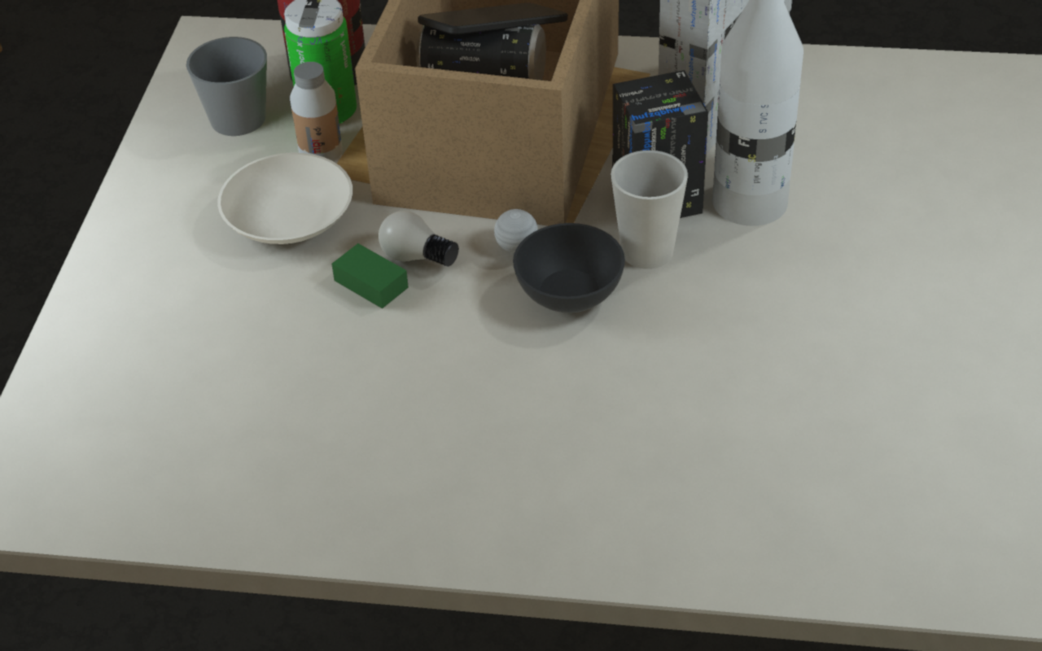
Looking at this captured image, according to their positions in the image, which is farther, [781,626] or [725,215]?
[725,215]

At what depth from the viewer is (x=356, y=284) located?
1.59 m

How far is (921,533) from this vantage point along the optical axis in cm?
137.2

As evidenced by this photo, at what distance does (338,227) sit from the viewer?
1671mm

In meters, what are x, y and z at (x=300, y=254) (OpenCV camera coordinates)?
(-0.219, -0.071, 1.644)

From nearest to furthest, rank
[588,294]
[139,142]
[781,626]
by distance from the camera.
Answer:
[781,626]
[588,294]
[139,142]

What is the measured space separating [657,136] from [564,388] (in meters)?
0.27

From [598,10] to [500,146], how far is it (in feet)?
0.65

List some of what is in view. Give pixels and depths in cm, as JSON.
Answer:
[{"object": "bottle", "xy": [315, 112], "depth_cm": 169.5}, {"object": "ball", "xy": [514, 229], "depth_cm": 160.4}]

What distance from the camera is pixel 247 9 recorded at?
10.449 ft

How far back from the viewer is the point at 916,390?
1.49 meters

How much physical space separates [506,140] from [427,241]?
123mm

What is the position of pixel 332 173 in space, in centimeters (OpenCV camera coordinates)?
(-19.3, -15.6, 169.8)

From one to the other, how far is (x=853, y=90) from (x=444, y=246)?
515mm

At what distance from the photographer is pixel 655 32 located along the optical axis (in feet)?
10.12

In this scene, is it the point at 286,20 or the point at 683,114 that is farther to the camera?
the point at 286,20

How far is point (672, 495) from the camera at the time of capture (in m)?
1.41

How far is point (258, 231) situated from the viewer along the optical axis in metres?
1.66
